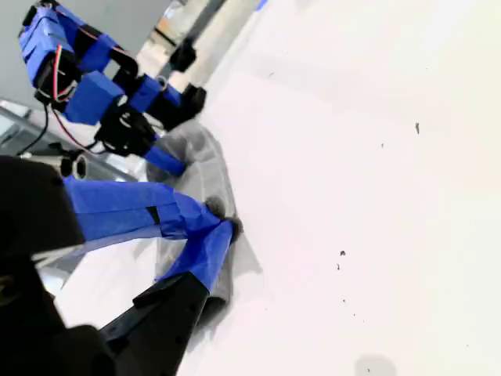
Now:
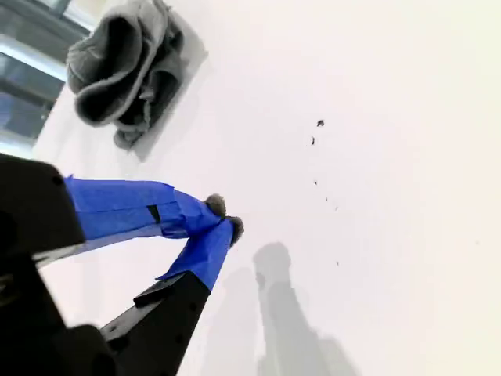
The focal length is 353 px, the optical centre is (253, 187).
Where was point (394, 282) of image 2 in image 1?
out of view
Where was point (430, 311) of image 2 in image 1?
out of view
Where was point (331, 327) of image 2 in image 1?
out of view
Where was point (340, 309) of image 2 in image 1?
out of view
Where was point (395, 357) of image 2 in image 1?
out of view
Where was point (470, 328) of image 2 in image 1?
out of view
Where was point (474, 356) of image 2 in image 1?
out of view
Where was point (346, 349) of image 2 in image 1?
out of view
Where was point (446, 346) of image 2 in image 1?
out of view
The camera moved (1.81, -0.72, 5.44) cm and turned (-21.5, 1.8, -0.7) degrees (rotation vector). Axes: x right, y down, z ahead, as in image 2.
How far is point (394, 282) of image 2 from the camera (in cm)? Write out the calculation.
Same point in image 1: out of view, so can't triangulate
Depth by eye ~ 10.7 cm
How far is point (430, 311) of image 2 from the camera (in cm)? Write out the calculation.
Same point in image 1: out of view, so can't triangulate
Depth by eye ~ 9.8 cm
